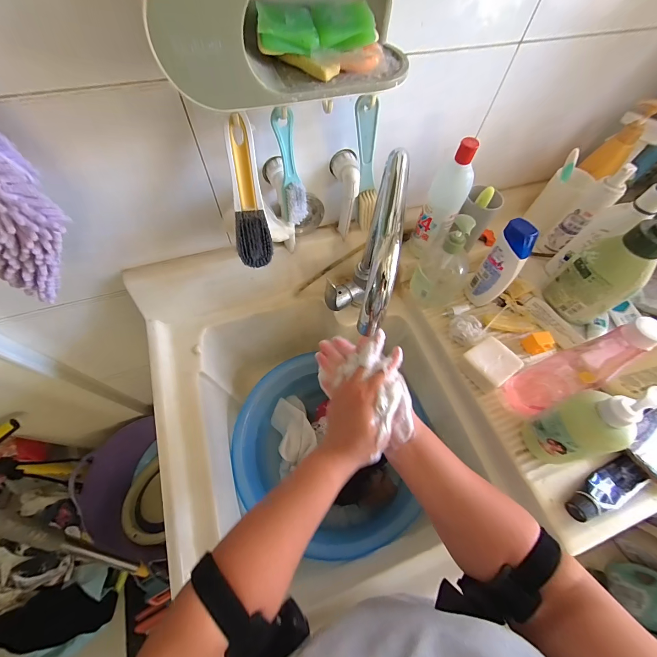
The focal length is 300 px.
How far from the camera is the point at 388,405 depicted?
0.321m

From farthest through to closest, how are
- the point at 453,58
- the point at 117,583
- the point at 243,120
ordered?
1. the point at 117,583
2. the point at 453,58
3. the point at 243,120

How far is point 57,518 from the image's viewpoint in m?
0.825

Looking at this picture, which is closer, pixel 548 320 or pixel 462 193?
pixel 462 193

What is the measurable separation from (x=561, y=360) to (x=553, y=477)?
0.570 ft

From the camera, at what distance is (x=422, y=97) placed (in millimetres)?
452

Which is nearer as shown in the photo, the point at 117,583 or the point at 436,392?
the point at 436,392

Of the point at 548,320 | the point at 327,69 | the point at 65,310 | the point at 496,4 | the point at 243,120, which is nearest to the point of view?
the point at 327,69

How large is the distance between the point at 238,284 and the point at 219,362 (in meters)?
0.162

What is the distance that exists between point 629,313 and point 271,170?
66.4 centimetres

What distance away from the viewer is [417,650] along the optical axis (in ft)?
0.711

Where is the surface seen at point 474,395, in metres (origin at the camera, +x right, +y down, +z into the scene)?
(0.236, 0.108, 0.480)

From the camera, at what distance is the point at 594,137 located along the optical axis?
60.3cm

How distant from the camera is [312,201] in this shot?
503mm

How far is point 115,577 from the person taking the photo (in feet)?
2.941

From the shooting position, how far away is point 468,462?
521 millimetres

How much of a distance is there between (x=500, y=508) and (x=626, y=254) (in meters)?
0.400

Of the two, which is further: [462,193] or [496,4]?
[496,4]

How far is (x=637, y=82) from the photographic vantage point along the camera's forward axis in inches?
20.51

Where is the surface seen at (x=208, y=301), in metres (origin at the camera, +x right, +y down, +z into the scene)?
(-0.227, -0.052, 0.563)

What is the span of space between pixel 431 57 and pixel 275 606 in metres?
0.679

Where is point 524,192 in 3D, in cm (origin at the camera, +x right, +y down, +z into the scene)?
(45.9, -31.7, 69.4)

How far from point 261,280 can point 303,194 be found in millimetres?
190
